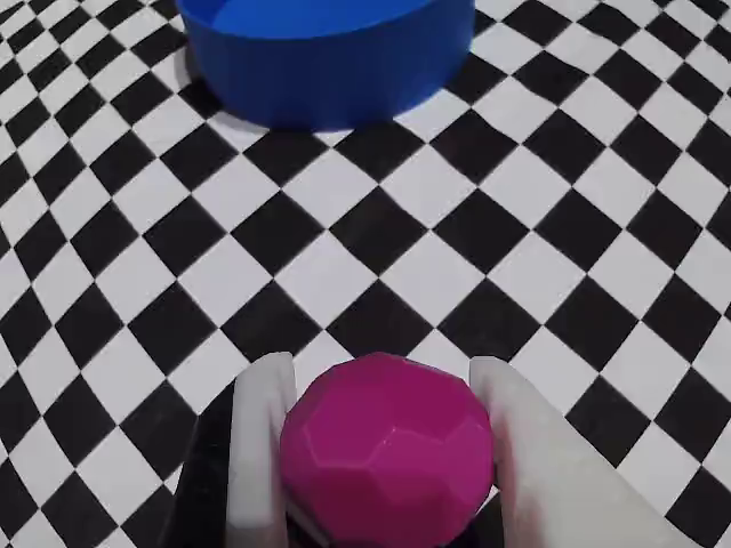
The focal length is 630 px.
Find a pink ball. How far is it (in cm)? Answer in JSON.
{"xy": [386, 442], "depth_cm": 8.2}
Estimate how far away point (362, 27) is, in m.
0.15
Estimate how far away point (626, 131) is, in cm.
18.7
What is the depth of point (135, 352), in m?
0.16
